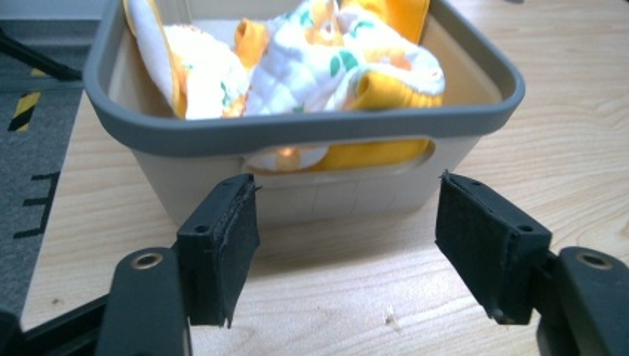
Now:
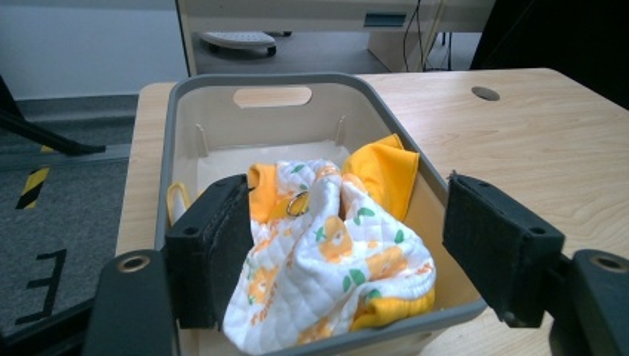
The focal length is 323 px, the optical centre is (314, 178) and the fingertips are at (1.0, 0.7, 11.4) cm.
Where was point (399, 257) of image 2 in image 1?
[402, 56]
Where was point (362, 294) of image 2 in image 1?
[354, 78]
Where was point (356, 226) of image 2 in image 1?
[353, 39]
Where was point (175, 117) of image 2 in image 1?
out of view
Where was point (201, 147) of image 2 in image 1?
[183, 12]
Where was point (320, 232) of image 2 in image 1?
[305, 16]
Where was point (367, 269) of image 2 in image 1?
[361, 57]
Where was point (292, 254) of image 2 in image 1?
[270, 38]
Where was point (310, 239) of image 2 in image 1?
[293, 21]
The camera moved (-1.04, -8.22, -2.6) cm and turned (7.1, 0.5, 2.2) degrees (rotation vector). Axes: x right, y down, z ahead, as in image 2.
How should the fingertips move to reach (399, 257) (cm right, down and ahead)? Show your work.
In image 1: (402, 56)
Lens distortion: small
Without the rotation = (402, 56) rotated by (-7.1, -0.5, -2.2) degrees = (392, 97)
Shift in y = 97 - 257 = -160 px
Pixels from centre = 97 - 178 = -81 px
Depth = (focal length * move down - pixels from centre * move ahead) / shift = (323 * (-8.22) - (-81) * (-2.6)) / (-160) = (-2655.06 - 210.6) / (-160) = -2865.66 / (-160) = 17.9 cm
Right of the camera = (x - centre x) * depth / focal length = (399 - 314) * 17.9 / 323 = 4.7 cm
Down from the camera = (y - centre y) * depth / focal length = (257 - 178) * 17.9 / 323 = 4.4 cm
From the fingertips = (right, down, depth) - fingertips = (4.7, 4.4, 17.9) - (1.0, 0.7, 11.4) = (3.7, 3.7, 6.5) cm
Between the fingers? no
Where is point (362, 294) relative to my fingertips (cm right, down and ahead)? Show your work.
In image 1: (354, 78)
Lens distortion: small
Without the rotation = (354, 78) rotated by (-7.1, -0.5, -2.2) degrees = (347, 119)
Shift in y = 119 - 294 = -175 px
Pixels from centre = 119 - 178 = -59 px
Depth = (focal length * move down - pixels from centre * move ahead) / shift = (323 * (-8.22) - (-59) * (-2.6)) / (-175) = (-2655.06 - 153.4) / (-175) = -2808.46 / (-175) = 16.0 cm
Right of the camera = (x - centre x) * depth / focal length = (362 - 314) * 16.0 / 323 = 2.4 cm
Down from the camera = (y - centre y) * depth / focal length = (294 - 178) * 16.0 / 323 = 5.7 cm
From the fingertips = (right, down, depth) - fingertips = (2.4, 5.7, 16.0) - (1.0, 0.7, 11.4) = (1.4, 5.0, 4.6) cm
Between the fingers? no
